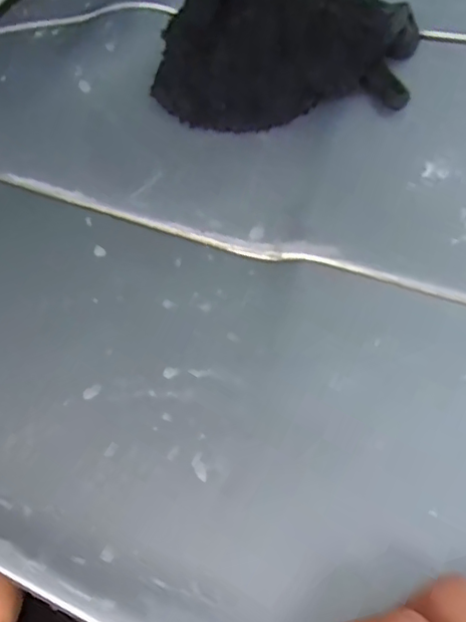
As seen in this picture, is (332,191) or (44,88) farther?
(44,88)

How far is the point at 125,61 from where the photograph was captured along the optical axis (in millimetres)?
398

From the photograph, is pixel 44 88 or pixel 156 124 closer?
pixel 156 124

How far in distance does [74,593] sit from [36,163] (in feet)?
0.88

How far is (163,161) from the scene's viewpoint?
1.186 ft

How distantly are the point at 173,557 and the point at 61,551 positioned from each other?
4.5cm

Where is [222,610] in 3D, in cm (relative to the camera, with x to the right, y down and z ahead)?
(-0.4, 10.9, 22.3)

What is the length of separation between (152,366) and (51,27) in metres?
0.31

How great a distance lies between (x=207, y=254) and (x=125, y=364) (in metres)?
0.07

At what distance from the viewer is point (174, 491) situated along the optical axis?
9.90 inches

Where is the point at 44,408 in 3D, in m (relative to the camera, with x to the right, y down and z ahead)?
(-0.086, 0.045, 0.280)

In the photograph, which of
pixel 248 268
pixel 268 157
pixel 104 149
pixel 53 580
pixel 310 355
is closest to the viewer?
pixel 53 580

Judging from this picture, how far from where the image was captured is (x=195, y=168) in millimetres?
353

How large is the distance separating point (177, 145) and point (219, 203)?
55 millimetres

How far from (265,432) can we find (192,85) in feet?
0.67

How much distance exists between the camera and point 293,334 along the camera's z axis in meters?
0.28

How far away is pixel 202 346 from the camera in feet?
0.94

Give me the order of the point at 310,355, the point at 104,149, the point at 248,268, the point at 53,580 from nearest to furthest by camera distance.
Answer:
the point at 53,580 → the point at 310,355 → the point at 248,268 → the point at 104,149

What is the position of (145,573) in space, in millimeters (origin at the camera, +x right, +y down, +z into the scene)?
(-34, 100, 234)

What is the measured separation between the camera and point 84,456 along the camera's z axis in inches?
10.41

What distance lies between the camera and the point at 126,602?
0.23m

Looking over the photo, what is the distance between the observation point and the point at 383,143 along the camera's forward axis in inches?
13.05
